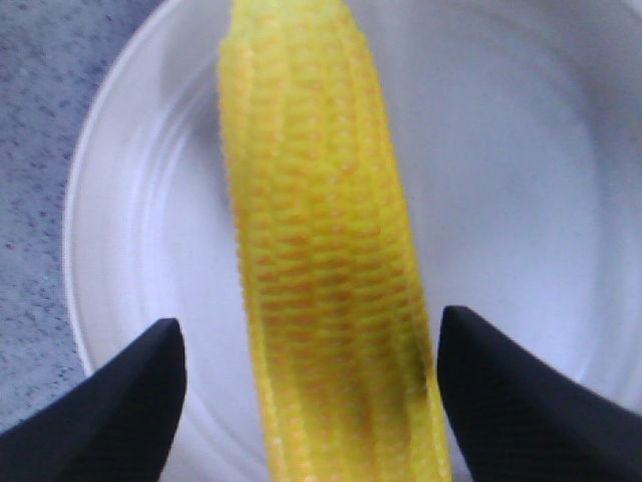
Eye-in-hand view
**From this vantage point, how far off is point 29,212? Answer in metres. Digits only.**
0.197

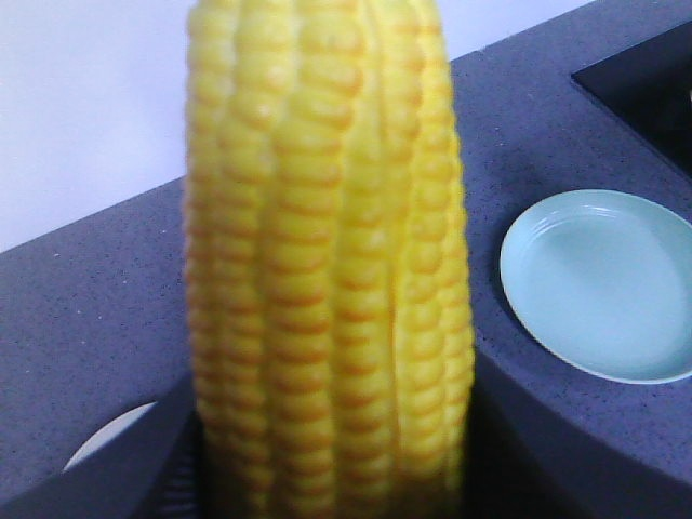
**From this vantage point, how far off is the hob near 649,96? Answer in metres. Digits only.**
0.626

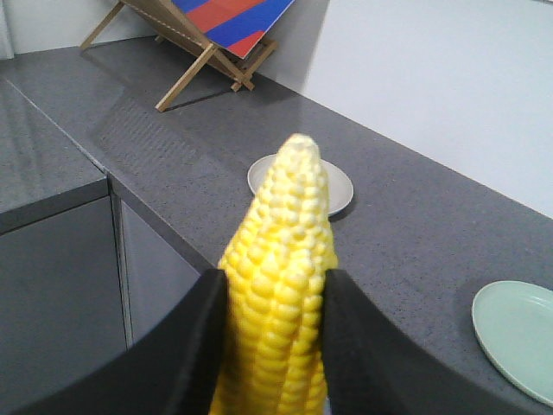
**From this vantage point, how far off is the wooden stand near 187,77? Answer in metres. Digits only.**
1.056

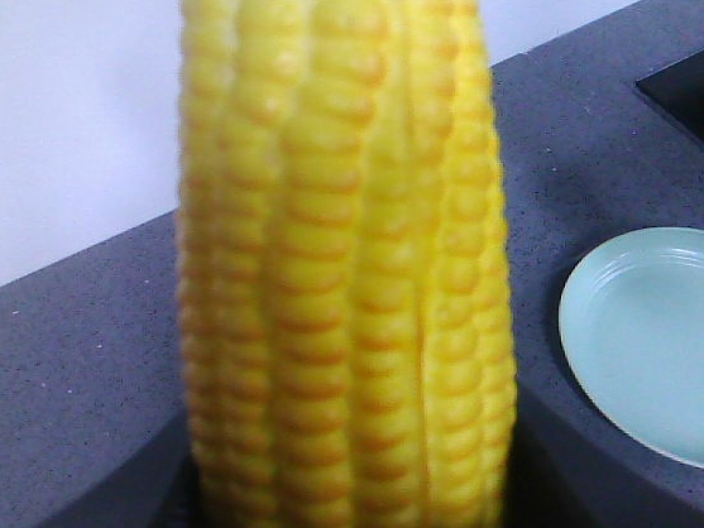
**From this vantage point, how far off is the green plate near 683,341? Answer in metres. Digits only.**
0.473

